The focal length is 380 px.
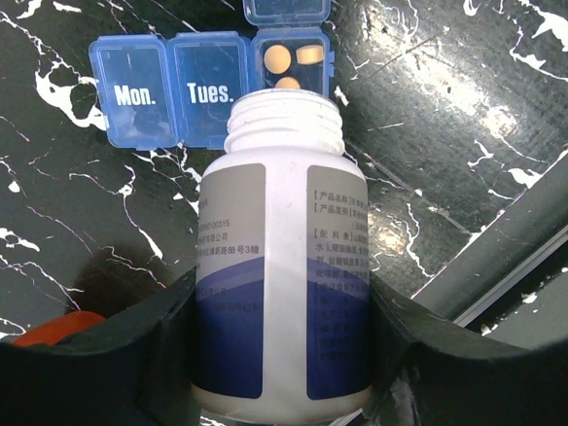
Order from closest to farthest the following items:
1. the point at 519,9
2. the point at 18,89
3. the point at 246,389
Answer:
the point at 246,389 < the point at 519,9 < the point at 18,89

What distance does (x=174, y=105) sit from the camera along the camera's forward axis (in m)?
0.139

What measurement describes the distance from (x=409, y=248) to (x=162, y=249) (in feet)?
0.402

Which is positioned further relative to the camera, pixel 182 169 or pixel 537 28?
pixel 182 169

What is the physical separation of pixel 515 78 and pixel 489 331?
0.411 ft

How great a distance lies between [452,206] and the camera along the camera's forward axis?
0.554 ft

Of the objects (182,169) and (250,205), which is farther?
(182,169)

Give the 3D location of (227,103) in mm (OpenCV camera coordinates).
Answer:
(-20, -39, 137)

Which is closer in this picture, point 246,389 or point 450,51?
point 246,389

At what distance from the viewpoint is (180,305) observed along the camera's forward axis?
8.8cm

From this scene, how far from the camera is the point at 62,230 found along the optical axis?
0.194 metres

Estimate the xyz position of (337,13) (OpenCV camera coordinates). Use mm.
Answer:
(20, -74, 141)

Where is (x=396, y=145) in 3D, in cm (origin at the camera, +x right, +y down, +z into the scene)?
(4.7, -2.9, 16.0)

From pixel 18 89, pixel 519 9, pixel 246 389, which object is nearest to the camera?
pixel 246 389

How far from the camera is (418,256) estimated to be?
0.595 feet

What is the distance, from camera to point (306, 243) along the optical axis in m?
0.091

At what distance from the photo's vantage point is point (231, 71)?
132 mm

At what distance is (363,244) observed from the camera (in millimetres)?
103

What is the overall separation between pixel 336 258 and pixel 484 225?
0.364ft

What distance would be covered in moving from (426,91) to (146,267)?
0.158m

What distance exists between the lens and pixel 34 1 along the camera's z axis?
0.149 metres

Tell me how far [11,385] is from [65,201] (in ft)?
0.585

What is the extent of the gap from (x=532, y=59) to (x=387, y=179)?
0.069 meters
